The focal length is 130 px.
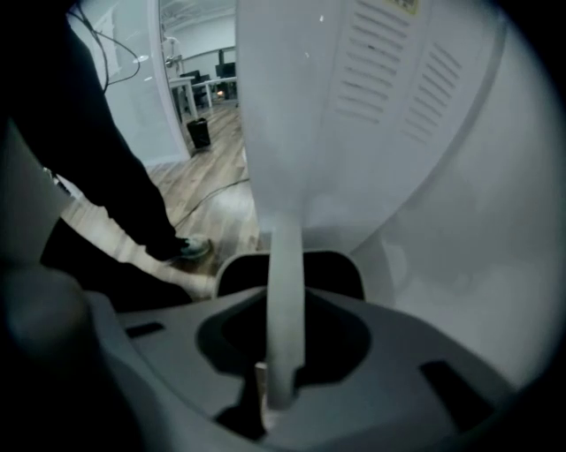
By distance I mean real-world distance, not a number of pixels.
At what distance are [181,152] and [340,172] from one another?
53.93 inches

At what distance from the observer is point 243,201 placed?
28.23 inches

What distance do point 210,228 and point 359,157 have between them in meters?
0.67

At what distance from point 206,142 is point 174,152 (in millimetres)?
336

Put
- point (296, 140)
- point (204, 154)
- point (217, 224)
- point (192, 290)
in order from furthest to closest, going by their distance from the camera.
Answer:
point (204, 154)
point (217, 224)
point (192, 290)
point (296, 140)

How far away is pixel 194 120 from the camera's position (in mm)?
998

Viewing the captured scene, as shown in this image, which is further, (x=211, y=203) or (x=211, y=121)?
(x=211, y=121)

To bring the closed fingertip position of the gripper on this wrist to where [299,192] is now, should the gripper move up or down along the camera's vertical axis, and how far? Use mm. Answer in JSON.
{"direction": "up", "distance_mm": 101}

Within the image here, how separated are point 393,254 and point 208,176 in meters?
1.06

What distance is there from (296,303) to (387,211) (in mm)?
245

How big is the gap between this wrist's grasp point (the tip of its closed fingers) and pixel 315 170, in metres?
0.14

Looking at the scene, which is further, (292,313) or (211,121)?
(211,121)

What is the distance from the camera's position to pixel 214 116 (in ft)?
6.31

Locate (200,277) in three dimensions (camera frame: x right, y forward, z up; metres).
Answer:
(-0.346, 0.478, -0.219)

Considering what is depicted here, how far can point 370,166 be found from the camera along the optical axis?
5.72 inches

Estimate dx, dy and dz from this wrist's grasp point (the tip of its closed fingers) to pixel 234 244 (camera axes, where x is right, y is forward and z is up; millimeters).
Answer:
(-212, 463, -37)

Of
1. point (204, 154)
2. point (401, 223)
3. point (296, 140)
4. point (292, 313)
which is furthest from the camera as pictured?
point (204, 154)

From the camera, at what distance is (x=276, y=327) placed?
0.06 meters

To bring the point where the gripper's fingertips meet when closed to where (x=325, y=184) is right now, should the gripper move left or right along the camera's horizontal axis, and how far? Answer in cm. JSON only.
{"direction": "right", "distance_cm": 6.4}

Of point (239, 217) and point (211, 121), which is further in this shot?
point (211, 121)

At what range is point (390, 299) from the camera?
0.22m

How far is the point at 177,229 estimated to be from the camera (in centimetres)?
59.4

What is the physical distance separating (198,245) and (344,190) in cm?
58.0

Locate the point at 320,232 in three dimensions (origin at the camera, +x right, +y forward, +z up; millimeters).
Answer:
(80, 287, -17)

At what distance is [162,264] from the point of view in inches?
18.85

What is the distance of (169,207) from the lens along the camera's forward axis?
0.67m

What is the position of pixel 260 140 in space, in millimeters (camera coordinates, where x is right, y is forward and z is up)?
(-27, 135, 95)
